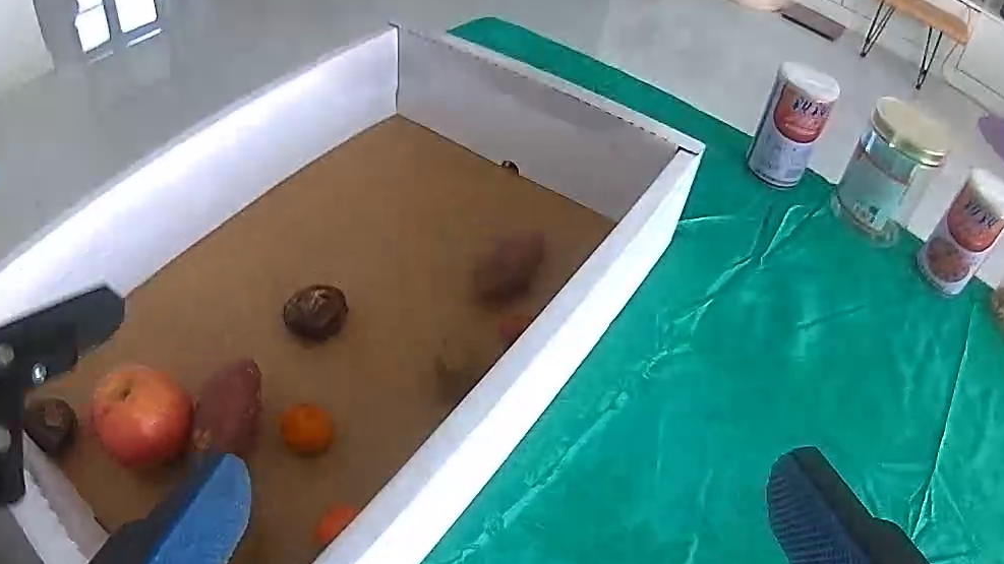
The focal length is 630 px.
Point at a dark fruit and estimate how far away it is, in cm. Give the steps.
Position in the image: (317, 310)
Edges: (283, 312), (348, 312)
Size in pixels = 348 - 283 = 65 px
Actual size ≈ 4.6 cm
Depth = focal length × actual size / size in pixels = 630 × 4.6 / 65 = 44.6 cm
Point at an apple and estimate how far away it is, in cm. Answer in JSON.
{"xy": [141, 411], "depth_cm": 31.5}
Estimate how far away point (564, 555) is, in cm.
33.8
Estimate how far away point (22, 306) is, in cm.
34.6
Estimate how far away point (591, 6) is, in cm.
218.8
